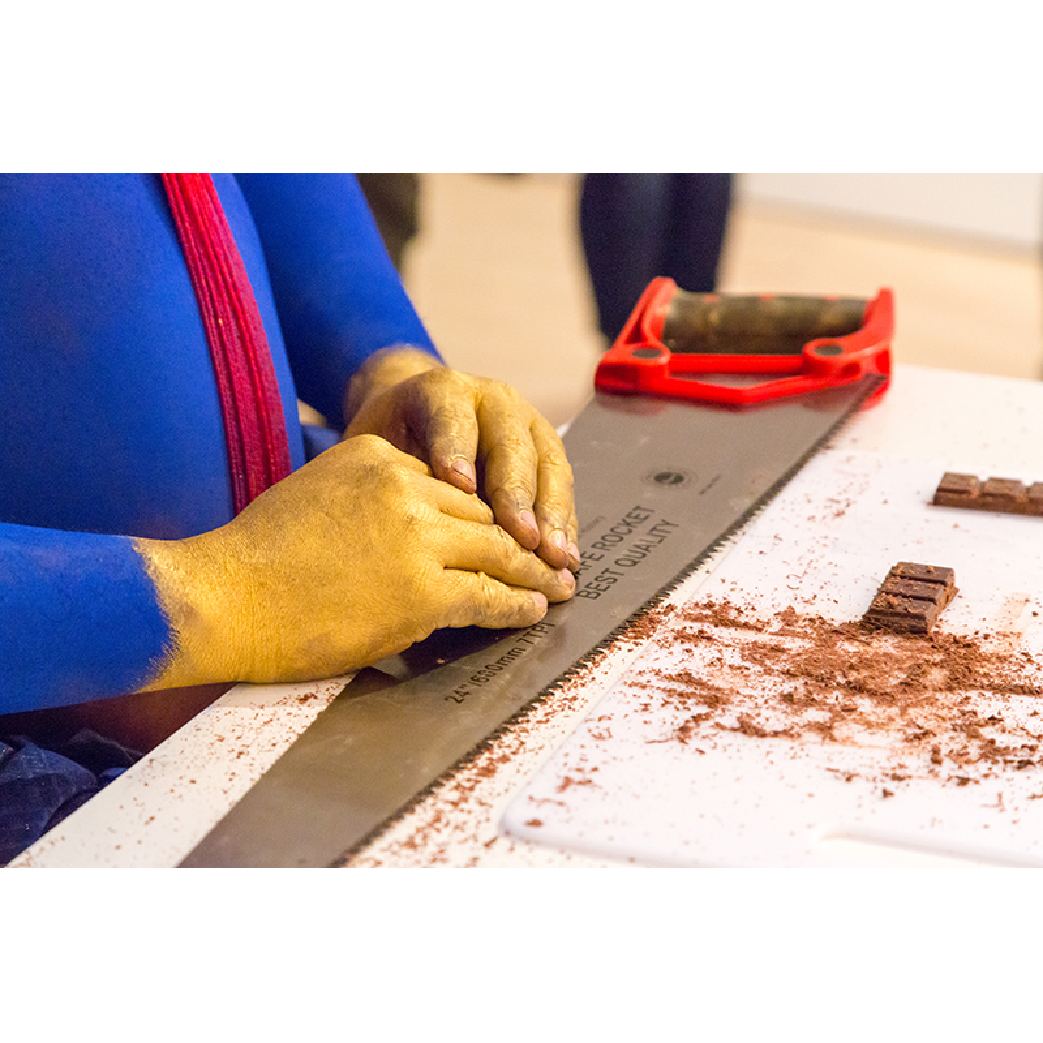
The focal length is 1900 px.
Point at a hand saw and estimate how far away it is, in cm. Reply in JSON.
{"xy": [630, 557], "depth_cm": 78.8}
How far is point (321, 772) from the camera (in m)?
0.668
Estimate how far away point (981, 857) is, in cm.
63.7
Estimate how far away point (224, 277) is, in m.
0.783
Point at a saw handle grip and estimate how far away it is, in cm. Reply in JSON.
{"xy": [746, 344], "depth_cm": 97.3}
